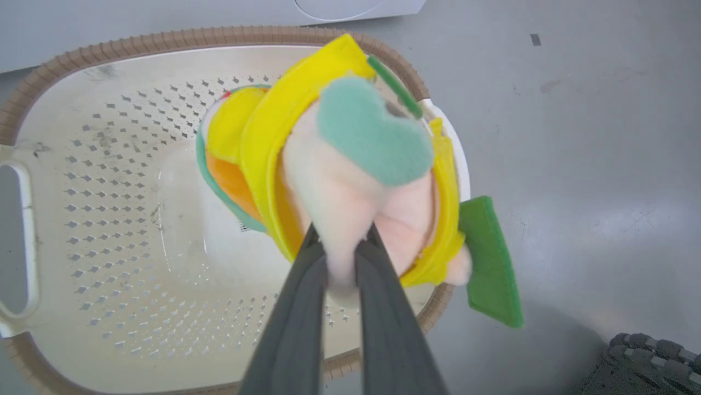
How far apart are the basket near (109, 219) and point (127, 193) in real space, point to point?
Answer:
0.035 meters or so.
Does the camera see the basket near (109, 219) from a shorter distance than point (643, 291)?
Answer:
Yep
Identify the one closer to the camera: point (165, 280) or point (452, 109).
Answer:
The closer one is point (165, 280).
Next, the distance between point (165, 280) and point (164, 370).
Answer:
Roughly 0.125 meters.
